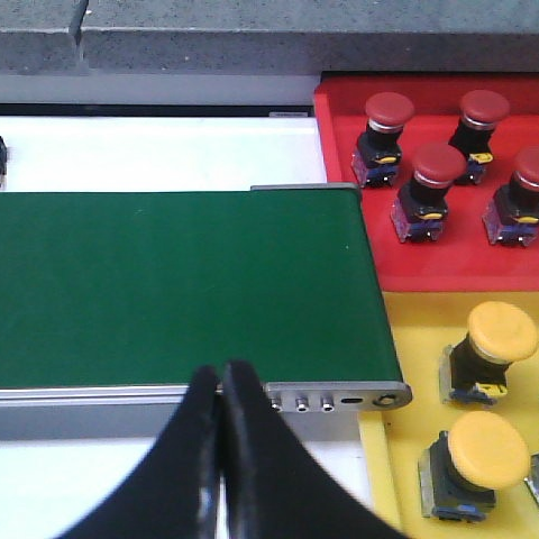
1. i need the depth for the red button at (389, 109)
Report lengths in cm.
43 cm
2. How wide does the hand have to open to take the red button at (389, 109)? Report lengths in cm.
4 cm
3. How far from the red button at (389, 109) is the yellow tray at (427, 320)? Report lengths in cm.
16 cm
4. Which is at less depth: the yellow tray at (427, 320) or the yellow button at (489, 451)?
The yellow button
